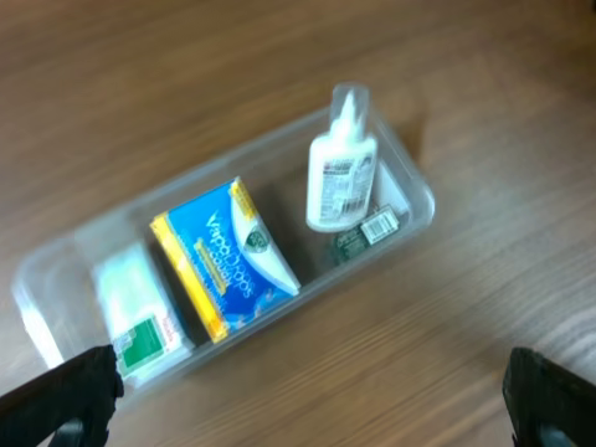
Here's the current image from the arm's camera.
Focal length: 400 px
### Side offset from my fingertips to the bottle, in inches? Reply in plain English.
About 0.9 inches to the right.

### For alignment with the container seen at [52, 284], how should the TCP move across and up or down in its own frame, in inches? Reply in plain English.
Move the gripper 8.1 inches to the left and 4.3 inches down.

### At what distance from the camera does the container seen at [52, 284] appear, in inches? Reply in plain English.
12.4 inches or so.

